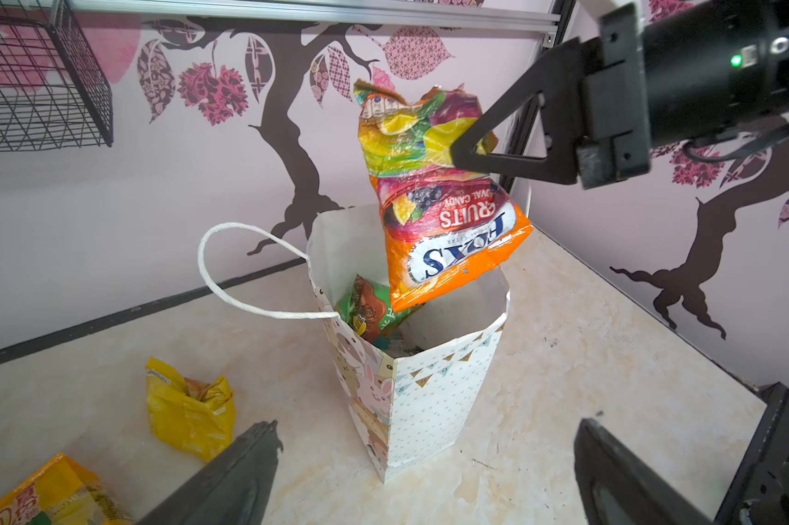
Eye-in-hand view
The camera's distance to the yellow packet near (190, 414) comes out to 366 mm.
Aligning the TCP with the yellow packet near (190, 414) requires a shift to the left.
